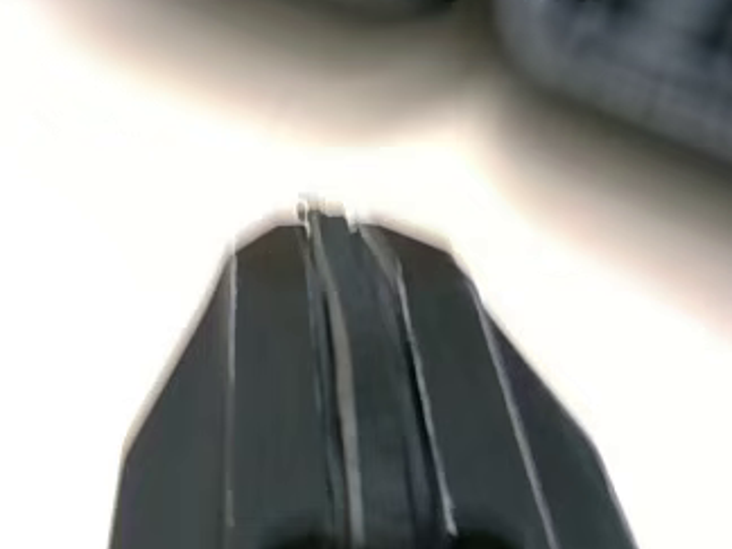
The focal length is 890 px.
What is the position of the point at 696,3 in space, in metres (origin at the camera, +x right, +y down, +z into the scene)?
(0.050, -0.041, 0.137)

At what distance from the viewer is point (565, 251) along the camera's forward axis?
0.142 meters

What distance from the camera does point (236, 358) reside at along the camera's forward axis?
0.065 m

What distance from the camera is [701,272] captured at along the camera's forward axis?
0.456ft

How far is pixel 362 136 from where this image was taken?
0.156 m

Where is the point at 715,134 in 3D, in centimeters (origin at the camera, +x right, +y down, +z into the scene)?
(5.0, -2.0, 13.1)

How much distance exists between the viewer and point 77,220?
0.526 ft

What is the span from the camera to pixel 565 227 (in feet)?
0.473

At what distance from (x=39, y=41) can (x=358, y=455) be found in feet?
0.477

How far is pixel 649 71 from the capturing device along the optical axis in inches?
5.23

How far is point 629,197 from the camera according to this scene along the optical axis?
14.5cm

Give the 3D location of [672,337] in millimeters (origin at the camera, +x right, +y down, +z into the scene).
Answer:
(45, 9, 135)

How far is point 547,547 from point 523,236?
3.56 inches

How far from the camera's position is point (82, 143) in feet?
0.542

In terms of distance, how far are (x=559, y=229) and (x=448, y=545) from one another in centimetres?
9.3

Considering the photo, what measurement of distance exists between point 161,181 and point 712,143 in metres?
0.092
